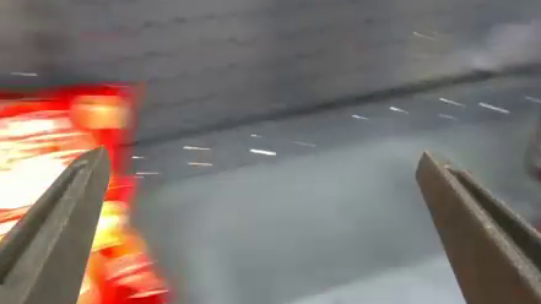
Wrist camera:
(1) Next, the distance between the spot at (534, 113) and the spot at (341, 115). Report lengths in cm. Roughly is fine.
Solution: 33 cm.
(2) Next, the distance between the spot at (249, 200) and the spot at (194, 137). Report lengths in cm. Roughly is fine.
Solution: 9 cm.
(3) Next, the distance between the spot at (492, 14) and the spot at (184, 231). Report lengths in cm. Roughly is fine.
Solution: 45 cm.
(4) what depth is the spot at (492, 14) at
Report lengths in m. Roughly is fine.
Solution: 0.52 m.
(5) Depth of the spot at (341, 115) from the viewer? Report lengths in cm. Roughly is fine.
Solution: 49 cm.
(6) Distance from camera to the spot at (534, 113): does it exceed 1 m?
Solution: Nope.
